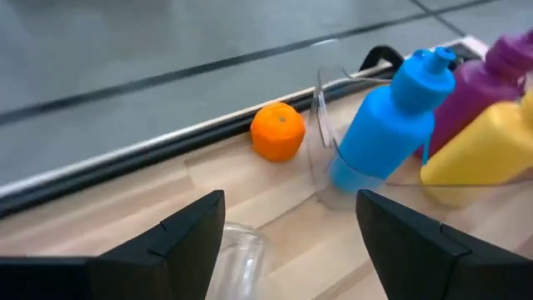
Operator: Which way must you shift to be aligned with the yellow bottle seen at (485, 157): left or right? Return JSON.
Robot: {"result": "right"}
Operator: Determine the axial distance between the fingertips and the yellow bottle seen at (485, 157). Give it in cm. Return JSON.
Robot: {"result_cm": 17.2}
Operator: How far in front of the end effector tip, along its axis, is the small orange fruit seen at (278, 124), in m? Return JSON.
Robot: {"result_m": 0.238}
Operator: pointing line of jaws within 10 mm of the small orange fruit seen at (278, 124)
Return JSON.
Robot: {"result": false}
